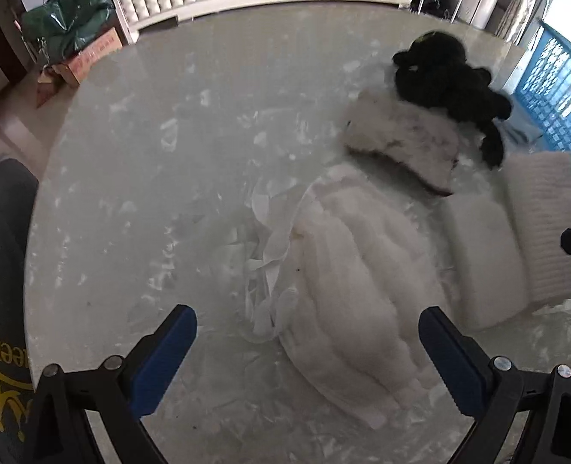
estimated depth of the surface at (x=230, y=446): 0.12 meters
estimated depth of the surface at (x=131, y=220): 0.17 meters
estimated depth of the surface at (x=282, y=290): 0.14 meters
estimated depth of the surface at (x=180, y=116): 0.21 meters
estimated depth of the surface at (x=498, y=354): 0.13 meters
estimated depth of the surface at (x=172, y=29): 0.28 meters
